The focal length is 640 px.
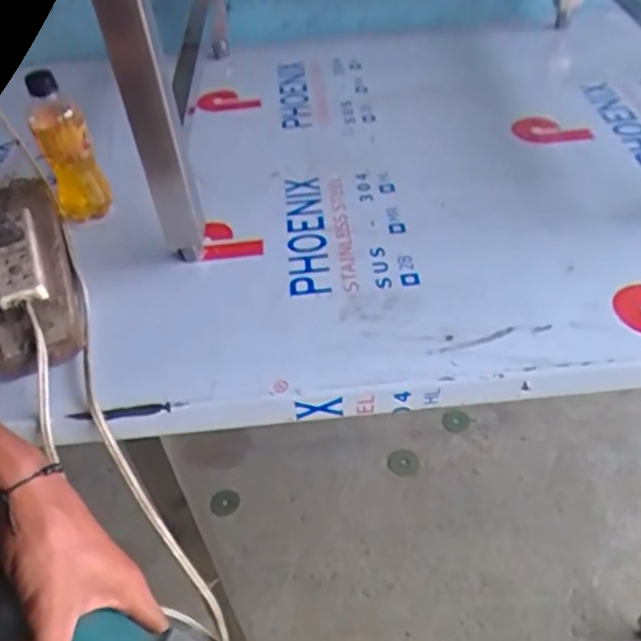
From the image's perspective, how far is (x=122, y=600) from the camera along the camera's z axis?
404mm

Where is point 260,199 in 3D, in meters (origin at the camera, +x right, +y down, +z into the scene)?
(-0.073, -0.149, 0.792)

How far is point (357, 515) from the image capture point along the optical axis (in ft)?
4.445

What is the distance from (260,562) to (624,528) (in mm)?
742

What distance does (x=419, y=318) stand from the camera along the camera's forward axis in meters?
0.611

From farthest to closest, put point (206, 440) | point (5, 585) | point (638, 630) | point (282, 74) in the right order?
point (206, 440), point (638, 630), point (282, 74), point (5, 585)

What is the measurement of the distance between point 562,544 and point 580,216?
2.791 ft

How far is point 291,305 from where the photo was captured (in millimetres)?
656

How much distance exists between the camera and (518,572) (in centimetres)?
128.3

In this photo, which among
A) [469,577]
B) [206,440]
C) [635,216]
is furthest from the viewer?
[206,440]

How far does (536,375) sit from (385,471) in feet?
3.185

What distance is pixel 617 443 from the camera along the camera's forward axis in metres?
1.481

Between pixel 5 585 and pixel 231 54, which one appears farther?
pixel 231 54

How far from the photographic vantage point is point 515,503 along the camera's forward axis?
1.388 m

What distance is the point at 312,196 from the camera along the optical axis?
781 mm

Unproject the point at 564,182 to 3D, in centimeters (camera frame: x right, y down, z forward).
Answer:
(28.3, -16.0, 74.4)

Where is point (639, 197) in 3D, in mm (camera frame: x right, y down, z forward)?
(341, -131, 685)

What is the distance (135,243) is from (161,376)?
0.272 meters

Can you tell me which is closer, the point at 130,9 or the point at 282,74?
the point at 130,9

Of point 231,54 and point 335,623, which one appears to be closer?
point 231,54

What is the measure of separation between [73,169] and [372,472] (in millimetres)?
983

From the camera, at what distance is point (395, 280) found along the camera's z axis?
652 mm

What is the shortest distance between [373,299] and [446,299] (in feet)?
0.236
